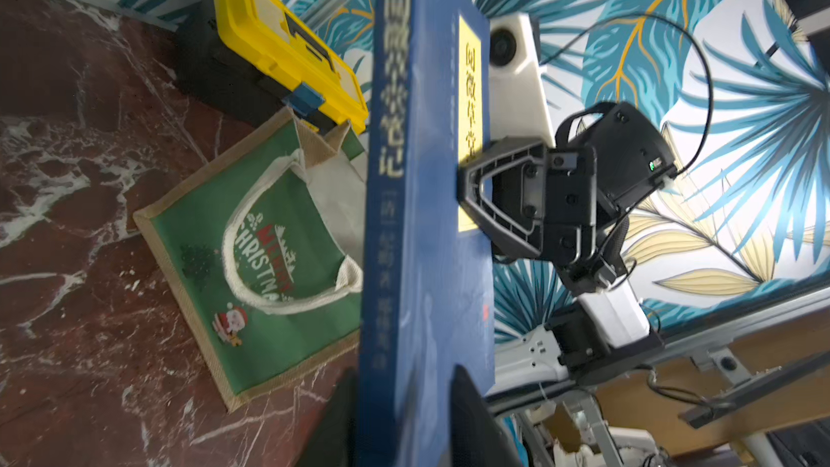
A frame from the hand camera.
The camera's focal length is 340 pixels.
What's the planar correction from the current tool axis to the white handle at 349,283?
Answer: left: 55 millimetres, down: 151 millimetres
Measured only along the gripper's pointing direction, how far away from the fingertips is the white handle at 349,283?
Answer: 205 millimetres
